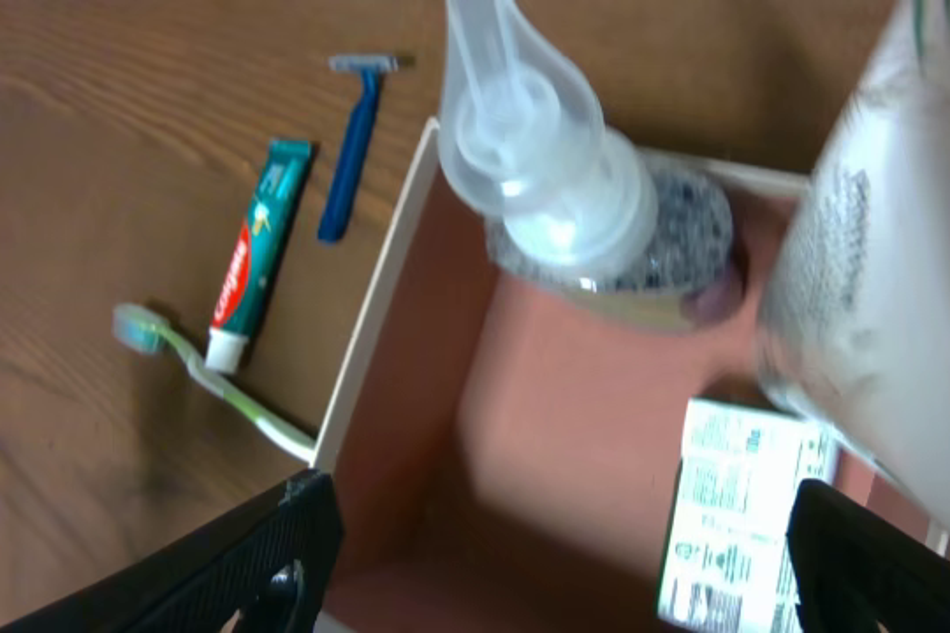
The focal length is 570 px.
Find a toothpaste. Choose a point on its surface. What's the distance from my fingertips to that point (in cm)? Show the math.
Where the fingertips would meet: pixel (554, 523), depth ≈ 9.5 cm
Toothpaste: pixel (238, 310), depth ≈ 32.8 cm
Ahead = object depth − fingertip depth = 32.8 − 9.5 = 23.3 cm
Right of the fingertips ≈ -18.3 cm
Down from the fingertips ≈ -3.7 cm
Total distance = √(ahead² + right² + down²) = √(23.3² + (-18.3)² + (-3.7)²) = 29.9 cm
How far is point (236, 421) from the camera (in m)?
0.337
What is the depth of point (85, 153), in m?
0.428
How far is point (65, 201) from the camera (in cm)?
42.6
